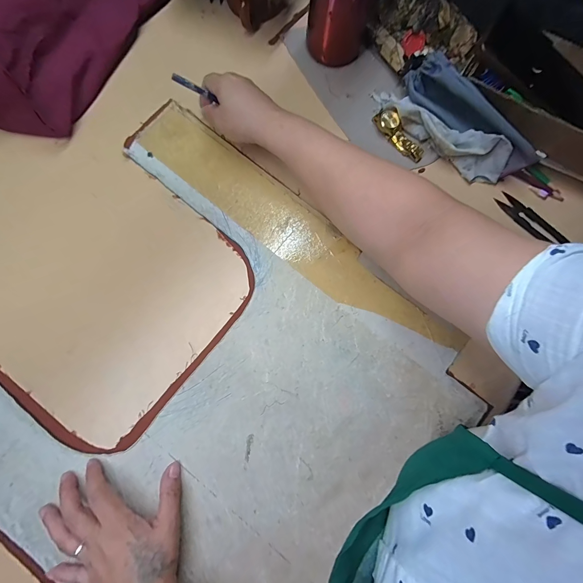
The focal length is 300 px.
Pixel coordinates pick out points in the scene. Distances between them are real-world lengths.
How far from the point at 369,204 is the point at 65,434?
1.270 ft

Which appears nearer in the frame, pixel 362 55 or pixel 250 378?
pixel 250 378

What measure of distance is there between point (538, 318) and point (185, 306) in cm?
50.8

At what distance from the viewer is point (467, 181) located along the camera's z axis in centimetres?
37.8

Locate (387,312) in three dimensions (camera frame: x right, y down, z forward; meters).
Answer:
(0.112, 0.025, 0.349)

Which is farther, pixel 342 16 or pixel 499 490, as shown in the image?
pixel 342 16

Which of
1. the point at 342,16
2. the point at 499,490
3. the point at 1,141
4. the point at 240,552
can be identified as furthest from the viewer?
the point at 1,141

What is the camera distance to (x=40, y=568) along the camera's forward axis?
0.961 feet

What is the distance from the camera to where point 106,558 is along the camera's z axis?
0.883 feet

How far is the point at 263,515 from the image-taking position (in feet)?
1.009

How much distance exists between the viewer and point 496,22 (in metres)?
0.342

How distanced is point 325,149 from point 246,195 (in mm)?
120

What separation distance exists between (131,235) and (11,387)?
0.272 metres

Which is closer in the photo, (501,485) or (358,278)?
(501,485)

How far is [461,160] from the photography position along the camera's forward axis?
36.9cm

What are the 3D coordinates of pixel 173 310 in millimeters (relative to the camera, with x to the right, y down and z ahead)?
(-211, 34, 539)

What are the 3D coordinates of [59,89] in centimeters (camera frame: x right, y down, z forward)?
(-27.2, -23.6, 35.2)

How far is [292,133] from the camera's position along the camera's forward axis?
11.61 inches

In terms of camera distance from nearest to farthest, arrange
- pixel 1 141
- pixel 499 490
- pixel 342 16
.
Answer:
pixel 499 490
pixel 342 16
pixel 1 141

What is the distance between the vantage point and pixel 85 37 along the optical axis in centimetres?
36.1

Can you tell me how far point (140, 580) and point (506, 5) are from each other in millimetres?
666

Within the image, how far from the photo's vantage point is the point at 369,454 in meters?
0.320

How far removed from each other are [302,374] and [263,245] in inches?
6.13
